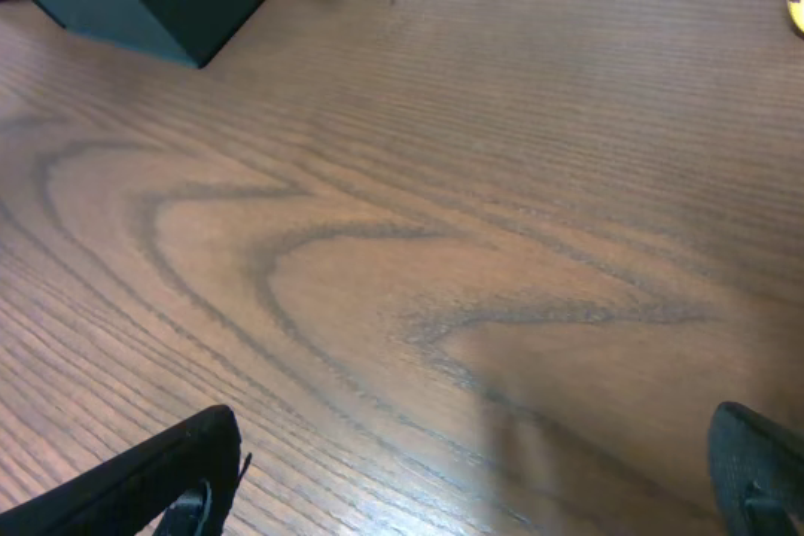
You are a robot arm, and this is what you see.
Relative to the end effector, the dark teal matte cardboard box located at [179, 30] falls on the left.
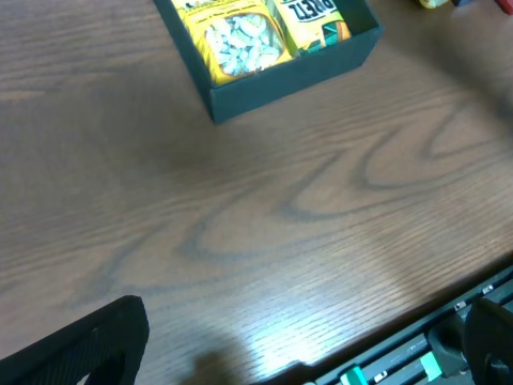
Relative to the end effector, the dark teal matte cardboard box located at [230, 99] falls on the left.
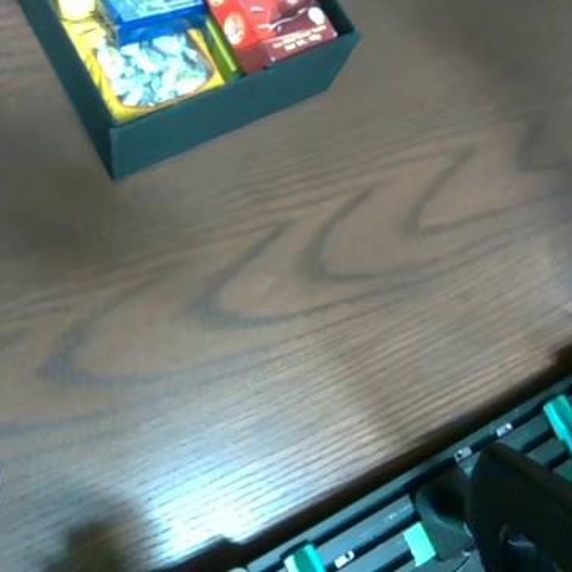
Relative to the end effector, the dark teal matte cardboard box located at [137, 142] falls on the left.
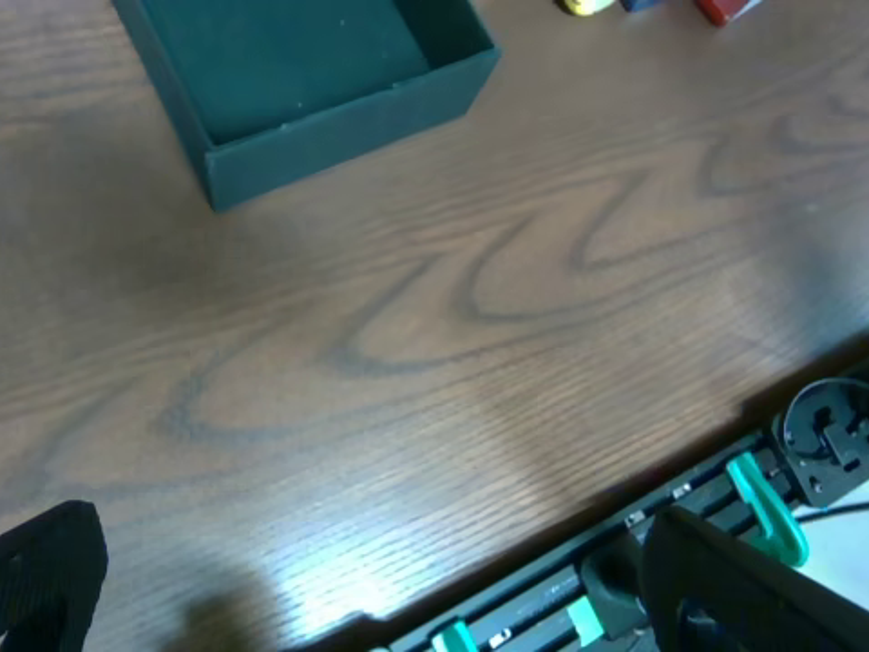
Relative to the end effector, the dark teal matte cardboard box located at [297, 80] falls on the left.
